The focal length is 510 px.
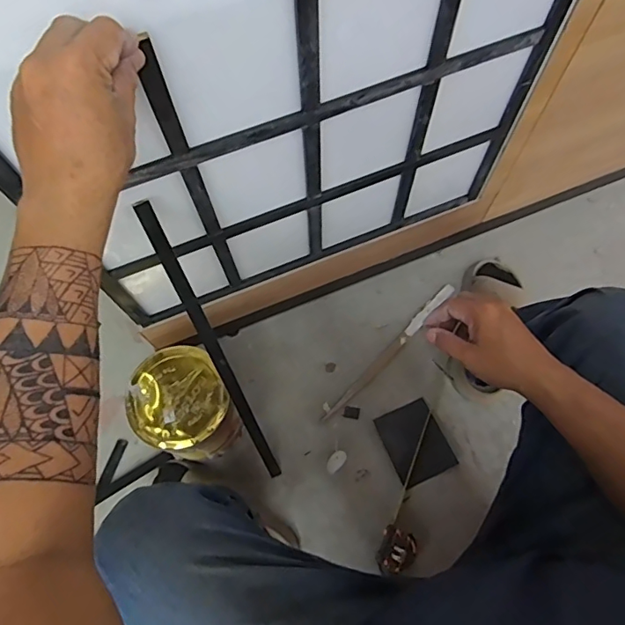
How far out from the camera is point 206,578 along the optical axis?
0.436m

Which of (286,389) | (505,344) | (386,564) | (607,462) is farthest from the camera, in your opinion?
(286,389)

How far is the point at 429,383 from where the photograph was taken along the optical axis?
0.999 metres

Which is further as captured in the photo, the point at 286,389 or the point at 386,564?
the point at 286,389

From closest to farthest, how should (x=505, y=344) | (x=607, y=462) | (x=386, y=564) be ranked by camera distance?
(x=607, y=462) < (x=505, y=344) < (x=386, y=564)

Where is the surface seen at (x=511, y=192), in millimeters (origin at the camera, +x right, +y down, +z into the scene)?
(416, -252, 1066)

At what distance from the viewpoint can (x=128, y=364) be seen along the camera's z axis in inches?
40.24

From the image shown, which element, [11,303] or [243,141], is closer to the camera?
[11,303]

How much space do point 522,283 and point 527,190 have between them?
20.0 centimetres

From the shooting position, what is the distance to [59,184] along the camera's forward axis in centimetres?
33.7

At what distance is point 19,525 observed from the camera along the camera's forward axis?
266mm

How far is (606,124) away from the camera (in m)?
1.014

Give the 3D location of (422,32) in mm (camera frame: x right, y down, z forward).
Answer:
(115, -292, 530)

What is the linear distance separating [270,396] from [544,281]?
615 mm

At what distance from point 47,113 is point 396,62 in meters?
0.371

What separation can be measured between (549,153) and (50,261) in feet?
3.323

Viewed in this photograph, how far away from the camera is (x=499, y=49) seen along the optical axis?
0.583 metres

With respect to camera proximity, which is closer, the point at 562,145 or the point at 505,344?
the point at 505,344

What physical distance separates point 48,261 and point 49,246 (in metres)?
0.010

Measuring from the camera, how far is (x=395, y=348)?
1026 mm

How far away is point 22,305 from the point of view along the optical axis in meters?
0.313

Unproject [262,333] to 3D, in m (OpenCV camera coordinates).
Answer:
(-0.102, 0.042, 1.040)

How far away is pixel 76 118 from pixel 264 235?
50.0cm
